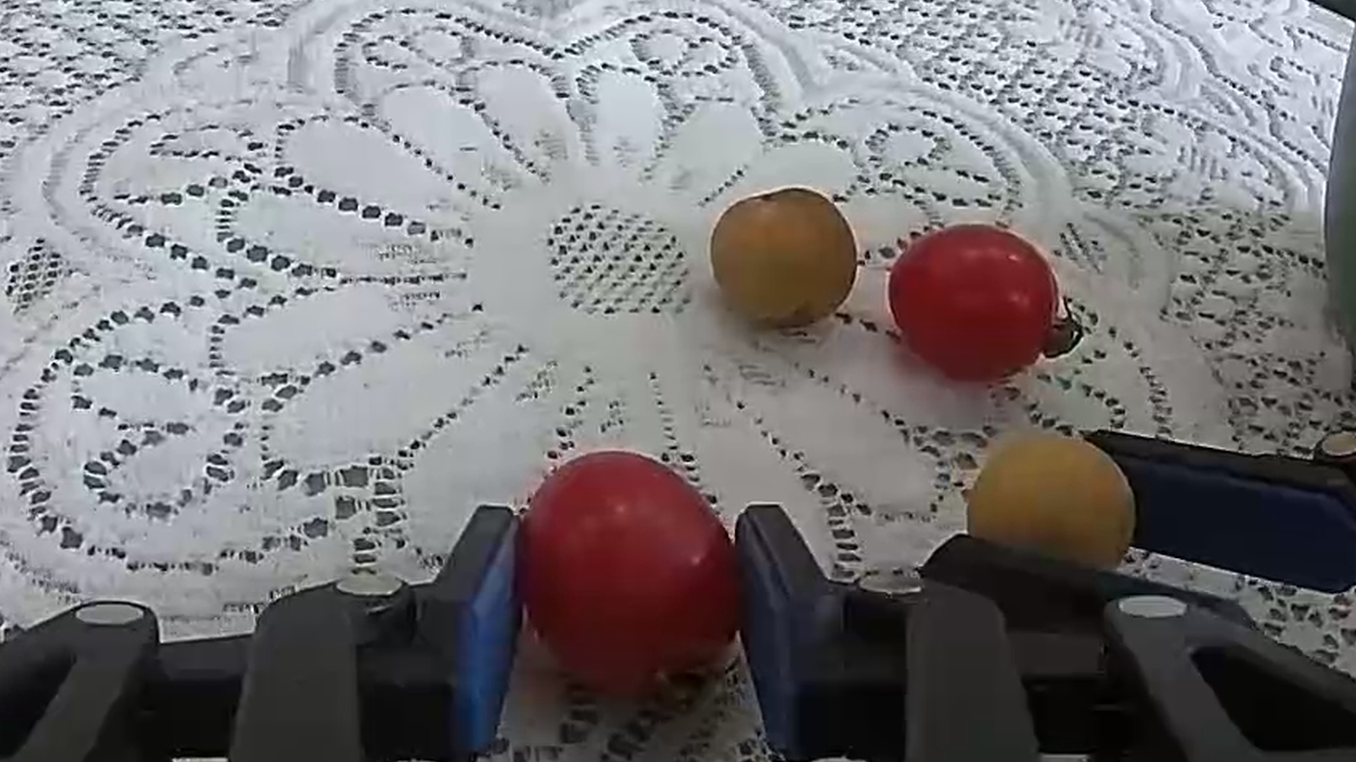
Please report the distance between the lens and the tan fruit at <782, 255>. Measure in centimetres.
21.6 cm
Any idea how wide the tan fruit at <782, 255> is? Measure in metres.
0.027 m
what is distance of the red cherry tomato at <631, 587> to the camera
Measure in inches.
5.4 in
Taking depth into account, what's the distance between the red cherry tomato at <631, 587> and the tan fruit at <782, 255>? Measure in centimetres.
9.1 cm
